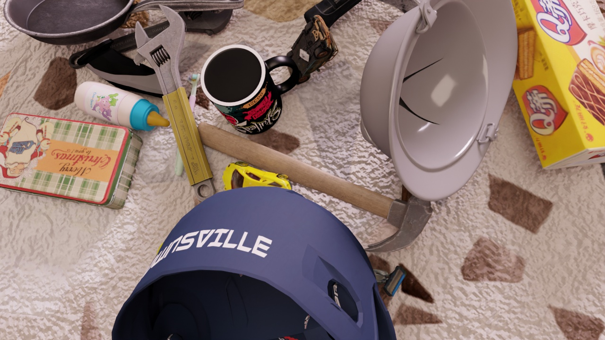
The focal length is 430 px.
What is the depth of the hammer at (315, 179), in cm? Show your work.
Edges: (201, 140), (428, 220)
Real size across the line of sight ≈ 30.3 cm
Apparent size = √((428 − 201)² + (220 − 140)²) = 241 px
Depth = focal length × real size ÷ apparent size = 430 × 30.3 ÷ 241 = 54.1 cm
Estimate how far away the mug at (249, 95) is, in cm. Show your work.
Edges: (200, 79), (298, 79)
Real size across the line of sight ≈ 12.8 cm
Apparent size = 298 − 200 = 98 px
Depth = focal length × real size ÷ apparent size = 430 × 12.8 ÷ 98 = 56.2 cm
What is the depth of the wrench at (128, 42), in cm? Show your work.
Edges: (70, 55), (231, 14)
Real size across the line of sight ≈ 25.5 cm
Apparent size = √((231 − 70)² + (55 − 14)²) = 166 px
Depth = focal length × real size ÷ apparent size = 430 × 25.5 ÷ 166 = 66.1 cm
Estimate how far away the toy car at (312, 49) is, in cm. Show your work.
Edges: (318, 15), (298, 83)
Real size across the line of sight ≈ 9.5 cm
Apparent size = √((318 − 298)² + (83 − 15)²) = 71 px
Depth = focal length × real size ÷ apparent size = 430 × 9.5 ÷ 71 = 57.5 cm
